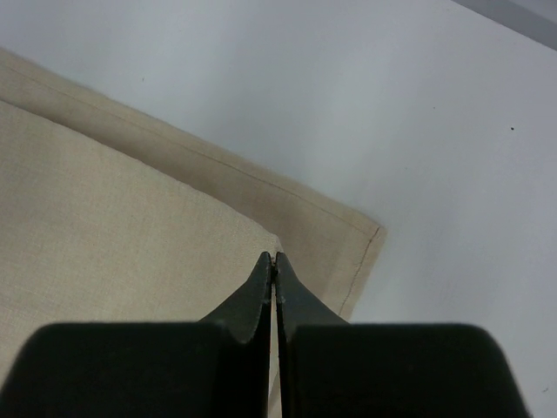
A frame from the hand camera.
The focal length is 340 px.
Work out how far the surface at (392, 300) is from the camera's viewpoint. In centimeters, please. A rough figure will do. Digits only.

28

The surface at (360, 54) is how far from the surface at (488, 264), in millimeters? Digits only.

204

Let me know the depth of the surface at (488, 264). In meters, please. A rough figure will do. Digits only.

0.28

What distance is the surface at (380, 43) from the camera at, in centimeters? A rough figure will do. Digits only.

28

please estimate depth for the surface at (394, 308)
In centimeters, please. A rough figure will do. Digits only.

28

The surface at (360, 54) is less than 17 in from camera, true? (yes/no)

Yes.

